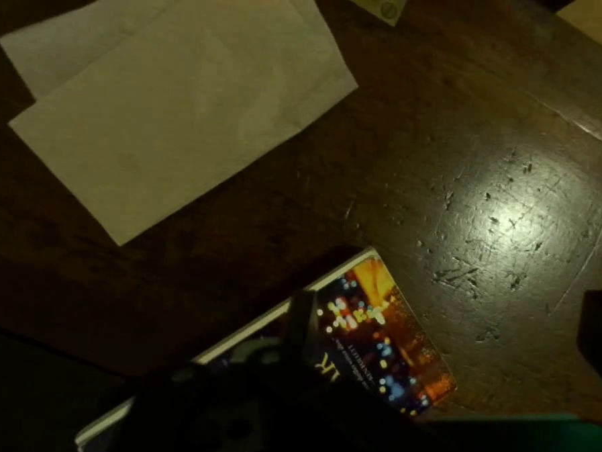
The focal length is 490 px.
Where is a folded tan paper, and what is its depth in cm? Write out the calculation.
Pixel: (188, 127)
Endpoints: (139, 31), (238, 170)
Size in the image = sqrt((238 - 139)**2 + (170 - 31)**2) = 171 px
True size ~ 9.3 cm
Distance = focal length * true size / size in the image = 490 * 9.3 / 171 = 26.6 cm
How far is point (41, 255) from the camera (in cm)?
27.6
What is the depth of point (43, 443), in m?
0.281
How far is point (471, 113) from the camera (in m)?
0.323
